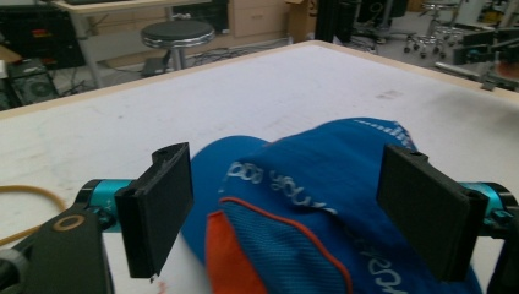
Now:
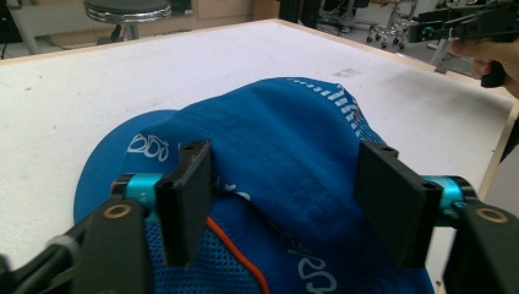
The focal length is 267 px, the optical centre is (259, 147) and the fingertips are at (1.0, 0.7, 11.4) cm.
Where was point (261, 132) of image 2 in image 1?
[341, 165]
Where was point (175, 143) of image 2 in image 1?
[269, 170]
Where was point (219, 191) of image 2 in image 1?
[307, 207]
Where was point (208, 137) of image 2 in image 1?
[300, 168]
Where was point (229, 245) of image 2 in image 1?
[320, 247]
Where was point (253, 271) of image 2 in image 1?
[339, 266]
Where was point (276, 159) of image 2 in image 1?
[354, 185]
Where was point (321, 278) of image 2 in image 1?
[387, 275]
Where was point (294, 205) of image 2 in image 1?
[369, 219]
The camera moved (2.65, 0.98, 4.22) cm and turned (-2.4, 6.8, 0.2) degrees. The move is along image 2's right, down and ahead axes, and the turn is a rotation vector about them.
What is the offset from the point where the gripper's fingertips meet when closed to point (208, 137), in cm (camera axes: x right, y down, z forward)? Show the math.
Match in image 1: (300, 168)
Lens distortion: small
With the camera's turn undone = (300, 168) rotated by (2.4, -6.8, -0.2) degrees = (268, 157)
Shift in x = 268 - 208 = 60 px
Pixels from centre = 268 - 259 = 9 px
Depth = (focal length * move right - pixels from centre * move ahead) / shift = (267 * 2.65 - 9 * 4.22) / 60 = (707.55 - 37.98) / 60 = 669.57 / 60 = 11.2 cm
Right of the camera = (x - centre x) * depth / focal length = (208 - 259) * 11.2 / 267 = -2.1 cm
Down from the camera = (y - centre y) * depth / focal length = (137 - 147) * 11.2 / 267 = -0.4 cm
Offset = (right, down, depth) - fingertips = (-2.1, -0.4, 11.2) - (1.0, 0.7, 11.4) = (-3.1, -1.1, -0.2) cm
Between the fingers? maybe
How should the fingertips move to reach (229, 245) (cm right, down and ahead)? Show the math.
Match in image 1: (320, 247)
Lens distortion: small
With the camera's turn undone = (320, 247) rotated by (2.4, -6.8, -0.2) degrees = (287, 232)
Shift in x = 287 - 229 = 58 px
Pixels from centre = 287 - 259 = 28 px
Depth = (focal length * move right - pixels from centre * move ahead) / shift = (267 * 2.65 - 28 * 4.22) / 58 = (707.55 - 118.16) / 58 = 589.39 / 58 = 10.2 cm
Right of the camera = (x - centre x) * depth / focal length = (229 - 259) * 10.2 / 267 = -1.1 cm
Down from the camera = (y - centre y) * depth / focal length = (245 - 147) * 10.2 / 267 = 3.7 cm
Offset = (right, down, depth) - fingertips = (-1.1, 3.7, 10.2) - (1.0, 0.7, 11.4) = (-2.1, 3.0, -1.2) cm
Between the fingers? no
